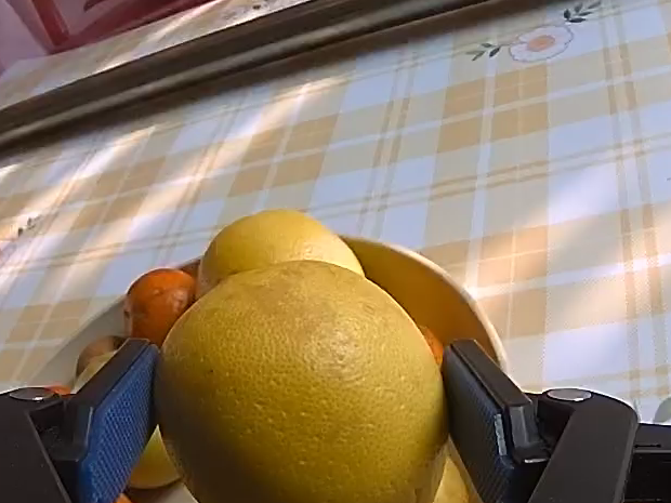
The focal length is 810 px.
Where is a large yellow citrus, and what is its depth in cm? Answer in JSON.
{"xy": [307, 408], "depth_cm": 11.3}
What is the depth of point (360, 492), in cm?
11.2
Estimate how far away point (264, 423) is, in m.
0.11
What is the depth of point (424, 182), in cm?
33.0
